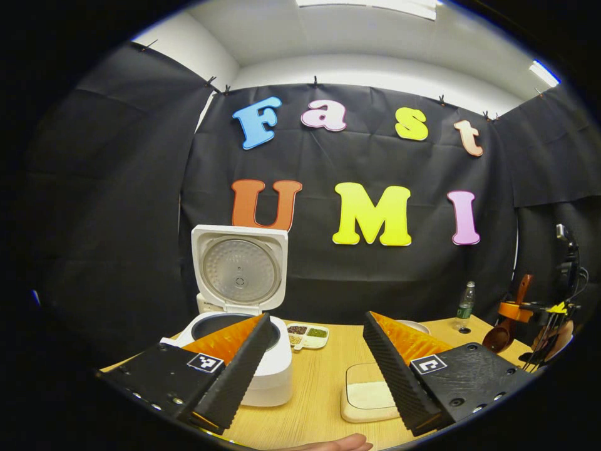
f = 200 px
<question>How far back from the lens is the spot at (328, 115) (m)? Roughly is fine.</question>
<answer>Approximately 0.82 m.</answer>
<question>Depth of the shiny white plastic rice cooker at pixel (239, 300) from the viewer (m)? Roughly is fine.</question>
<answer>I'd say 0.46 m.</answer>
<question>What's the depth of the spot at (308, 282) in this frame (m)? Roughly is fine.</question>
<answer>About 0.76 m.</answer>
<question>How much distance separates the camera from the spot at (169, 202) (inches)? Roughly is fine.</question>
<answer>The depth is 29 in.</answer>
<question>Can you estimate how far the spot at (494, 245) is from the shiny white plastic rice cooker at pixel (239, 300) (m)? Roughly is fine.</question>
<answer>About 1.03 m apart.</answer>
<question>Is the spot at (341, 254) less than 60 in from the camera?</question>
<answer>Yes.</answer>
